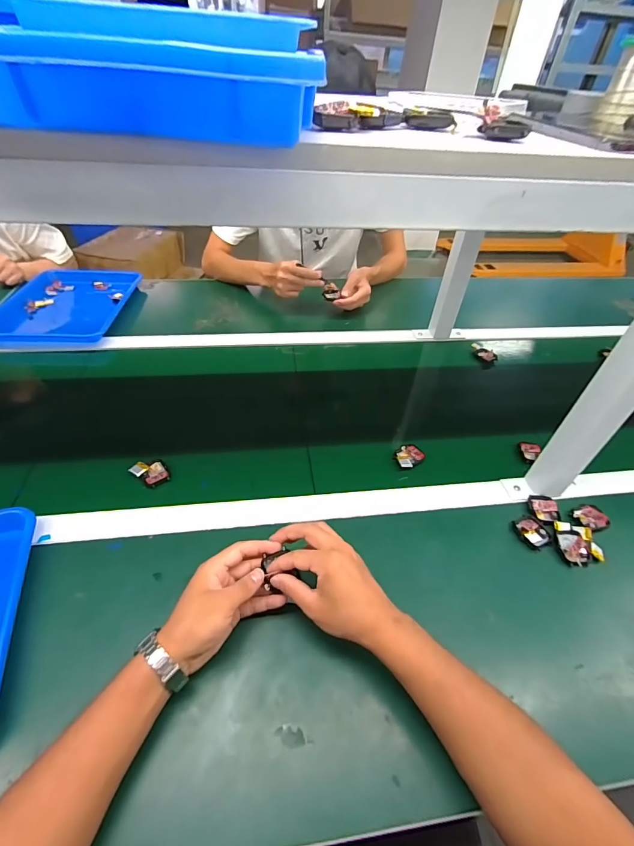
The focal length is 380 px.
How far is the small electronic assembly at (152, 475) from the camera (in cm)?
56.1
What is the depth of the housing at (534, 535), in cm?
52.9
